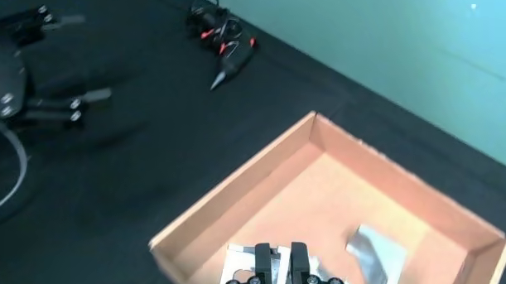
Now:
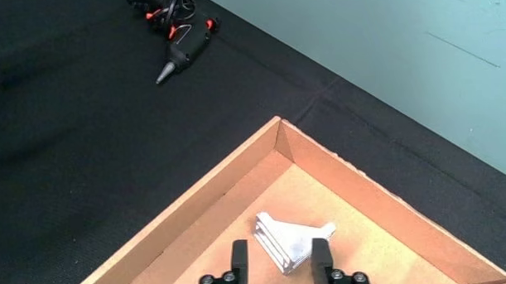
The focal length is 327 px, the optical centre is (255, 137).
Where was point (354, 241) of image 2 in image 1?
[376, 212]
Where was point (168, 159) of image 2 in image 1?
[223, 146]
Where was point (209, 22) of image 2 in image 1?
[252, 40]
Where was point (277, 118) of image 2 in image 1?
[313, 113]
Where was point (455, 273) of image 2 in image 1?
[461, 239]
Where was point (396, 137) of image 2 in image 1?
[411, 133]
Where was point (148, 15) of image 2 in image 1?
[203, 35]
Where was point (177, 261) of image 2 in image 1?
[235, 221]
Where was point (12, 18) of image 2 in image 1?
[94, 38]
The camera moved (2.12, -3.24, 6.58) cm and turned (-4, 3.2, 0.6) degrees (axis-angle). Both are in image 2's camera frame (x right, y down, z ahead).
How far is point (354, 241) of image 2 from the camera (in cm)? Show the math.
Same point in image 1: (376, 212)
Lens distortion: small
Without the rotation = (376, 212) rotated by (4, -3.2, -0.6) degrees = (355, 186)
Disparity in y = 186 - 241 = -55 px
Pixels from centre = 186 - 137 = 49 px
Depth = (focal length * move down - pixels from centre * move ahead) / disparity = (327 * (-3.24) - 49 * 6.58) / (-55) = (-1059.48 - 322.42) / (-55) = -1381.9 / (-55) = 25.1 cm
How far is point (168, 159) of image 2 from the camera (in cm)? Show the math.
Same point in image 1: (223, 146)
Lens distortion: small
Without the rotation = (223, 146) rotated by (4, -3.2, -0.6) degrees = (204, 124)
Disparity in x = 204 - 168 = 36 px
Pixels from centre = 204 - 255 = -51 px
Depth = (focal length * move right - pixels from centre * move ahead) / disparity = (327 * 2.12 - (-51) * 6.58) / 36 = (693.24 - (-335.58)) / 36 = 1028.82 / 36 = 28.6 cm
